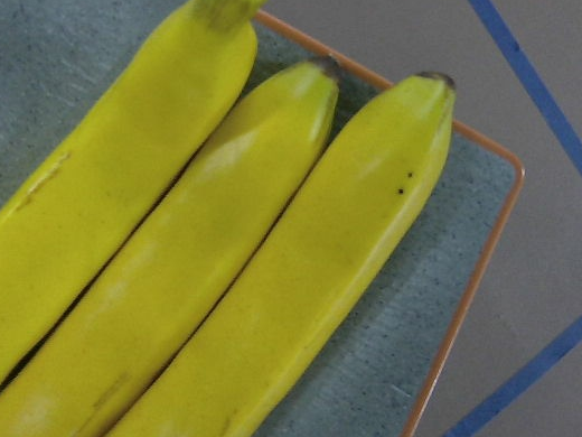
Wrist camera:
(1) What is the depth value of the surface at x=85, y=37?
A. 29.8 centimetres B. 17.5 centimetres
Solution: B
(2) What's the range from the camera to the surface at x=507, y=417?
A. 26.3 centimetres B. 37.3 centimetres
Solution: A
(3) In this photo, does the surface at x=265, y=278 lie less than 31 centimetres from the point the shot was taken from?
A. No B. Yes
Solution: B
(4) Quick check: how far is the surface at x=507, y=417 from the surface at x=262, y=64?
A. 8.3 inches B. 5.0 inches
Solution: A
